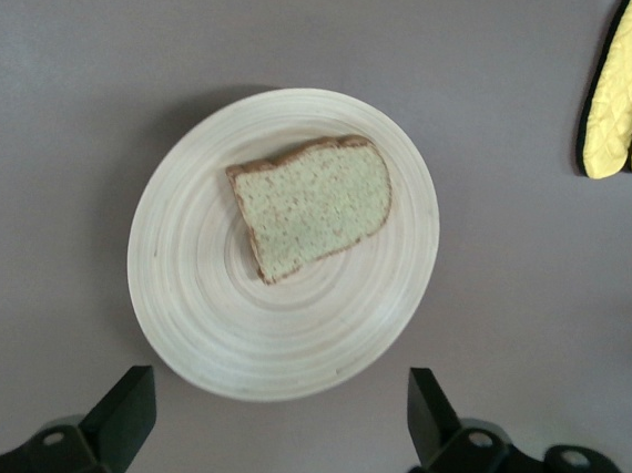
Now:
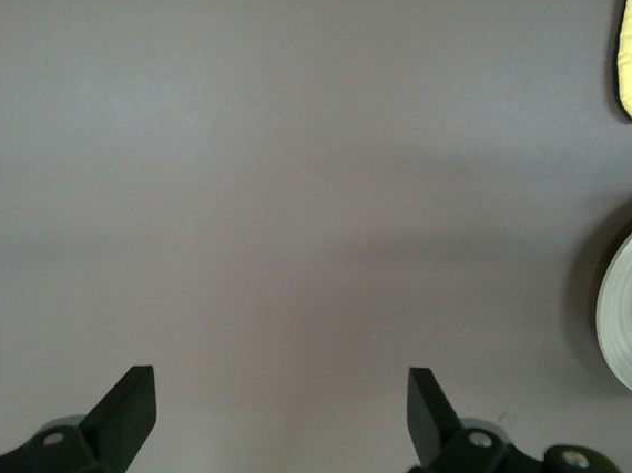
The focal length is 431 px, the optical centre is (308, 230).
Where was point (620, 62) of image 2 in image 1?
[589, 124]
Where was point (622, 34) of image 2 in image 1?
[594, 99]
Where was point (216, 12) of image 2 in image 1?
out of view
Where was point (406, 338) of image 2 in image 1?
[387, 376]
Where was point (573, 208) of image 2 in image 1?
[533, 247]
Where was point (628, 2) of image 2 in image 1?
[602, 71]
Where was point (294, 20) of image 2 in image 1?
[332, 20]
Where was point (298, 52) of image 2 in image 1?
[331, 60]
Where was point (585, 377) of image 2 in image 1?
[514, 390]
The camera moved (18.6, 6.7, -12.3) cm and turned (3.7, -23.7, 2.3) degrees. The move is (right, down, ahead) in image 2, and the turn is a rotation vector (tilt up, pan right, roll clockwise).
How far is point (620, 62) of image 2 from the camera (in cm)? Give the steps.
In image 1: (589, 124)
Lens distortion: small
With the camera's turn undone = (589, 124) rotated by (-3.7, 23.7, -2.3) degrees = (947, 85)
Disparity in x = 947 - 620 = 327 px
Pixels from centre = 947 - 308 = 639 px
Depth = (focal length · move right - pixels from centre · move ahead) / disparity = (431 · 18.6 - 639 · (-12.3)) / 327 = (8016.6 - (-7859.7)) / 327 = 15876.3 / 327 = 48.6 cm
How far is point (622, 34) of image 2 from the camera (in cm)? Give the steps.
In image 1: (594, 99)
Lens distortion: small
With the camera's turn undone = (594, 99) rotated by (-3.7, 23.7, -2.3) degrees = (953, 48)
Disparity in x = 953 - 622 = 331 px
Pixels from centre = 953 - 308 = 645 px
Depth = (focal length · move right - pixels from centre · move ahead) / disparity = (431 · 18.6 - 645 · (-12.3)) / 331 = (8016.6 - (-7933.5)) / 331 = 15950.1 / 331 = 48.2 cm
